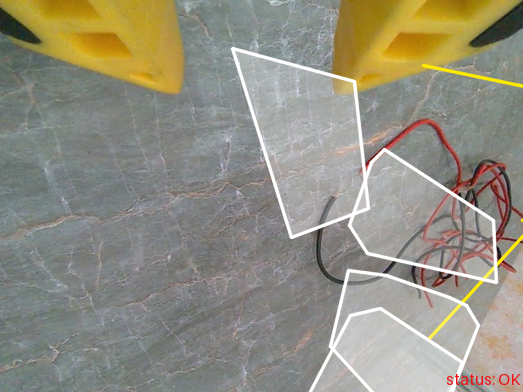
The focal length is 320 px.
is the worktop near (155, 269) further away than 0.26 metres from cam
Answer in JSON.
{"estimate": false}

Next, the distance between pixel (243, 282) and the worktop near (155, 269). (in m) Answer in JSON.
{"estimate_m": 0.062}

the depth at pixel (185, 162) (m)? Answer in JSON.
{"estimate_m": 0.153}

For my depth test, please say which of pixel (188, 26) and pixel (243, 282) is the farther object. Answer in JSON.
{"estimate": "pixel (243, 282)"}

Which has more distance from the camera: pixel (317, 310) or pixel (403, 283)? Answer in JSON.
{"estimate": "pixel (403, 283)"}

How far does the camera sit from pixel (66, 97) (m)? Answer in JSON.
{"estimate_m": 0.117}

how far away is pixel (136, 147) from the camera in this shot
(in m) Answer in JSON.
{"estimate_m": 0.138}

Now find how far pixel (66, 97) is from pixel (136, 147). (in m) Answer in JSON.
{"estimate_m": 0.032}

